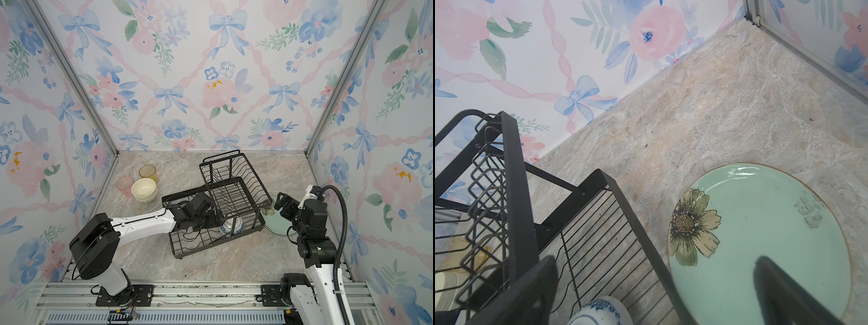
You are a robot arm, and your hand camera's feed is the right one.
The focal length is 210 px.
Input: How far off are the gripper fingertips from the pale green flower plate at column 759, row 236? No need to be exact. Reply in plain English.
Output: Straight-line range from the fingertips to the pale green flower plate at column 759, row 236: 22 cm.
